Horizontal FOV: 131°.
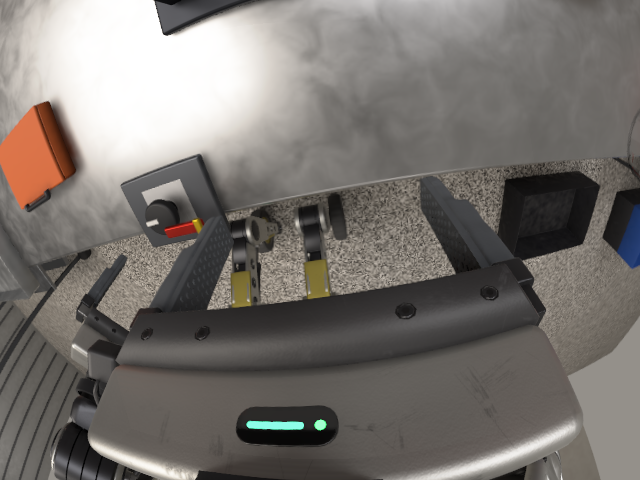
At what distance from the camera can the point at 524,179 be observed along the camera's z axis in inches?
46.25

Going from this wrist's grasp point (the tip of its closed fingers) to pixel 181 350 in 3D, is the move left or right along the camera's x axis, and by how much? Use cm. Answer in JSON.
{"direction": "left", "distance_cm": 3.5}

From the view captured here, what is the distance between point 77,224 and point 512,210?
5.487 ft

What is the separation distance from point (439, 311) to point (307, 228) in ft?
2.58

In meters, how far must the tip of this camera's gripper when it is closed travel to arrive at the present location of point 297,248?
1.35

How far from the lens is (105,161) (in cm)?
32.7

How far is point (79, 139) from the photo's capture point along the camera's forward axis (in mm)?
301

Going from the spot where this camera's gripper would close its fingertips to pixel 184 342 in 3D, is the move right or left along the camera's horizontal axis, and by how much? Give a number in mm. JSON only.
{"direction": "left", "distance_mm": 35}

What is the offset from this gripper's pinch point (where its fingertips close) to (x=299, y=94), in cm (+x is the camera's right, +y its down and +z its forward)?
(-2.4, -15.1, 13.8)

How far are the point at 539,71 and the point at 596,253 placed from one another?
7.839ft

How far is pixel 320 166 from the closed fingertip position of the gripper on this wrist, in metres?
0.20

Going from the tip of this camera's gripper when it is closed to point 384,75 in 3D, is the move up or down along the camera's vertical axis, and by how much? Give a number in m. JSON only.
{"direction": "up", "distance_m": 0.171}

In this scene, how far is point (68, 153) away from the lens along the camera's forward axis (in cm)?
30.9

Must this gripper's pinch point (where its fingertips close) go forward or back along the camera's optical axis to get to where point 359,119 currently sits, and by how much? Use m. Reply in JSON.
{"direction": "forward", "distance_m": 0.154}

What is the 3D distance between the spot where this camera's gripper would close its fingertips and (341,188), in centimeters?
21.6

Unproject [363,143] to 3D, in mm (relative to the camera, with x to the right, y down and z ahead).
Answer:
(53, -117, 323)

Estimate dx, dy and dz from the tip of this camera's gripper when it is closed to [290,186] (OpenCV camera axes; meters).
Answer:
(-0.039, -0.054, 0.206)

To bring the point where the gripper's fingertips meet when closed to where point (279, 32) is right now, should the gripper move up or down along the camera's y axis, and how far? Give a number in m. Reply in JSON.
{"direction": "up", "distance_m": 0.213}

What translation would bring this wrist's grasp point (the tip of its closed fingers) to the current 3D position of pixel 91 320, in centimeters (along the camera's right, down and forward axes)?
(-21.2, 9.0, 3.8)

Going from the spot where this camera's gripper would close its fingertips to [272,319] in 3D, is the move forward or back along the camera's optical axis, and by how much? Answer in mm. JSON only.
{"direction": "back", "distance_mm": 87}
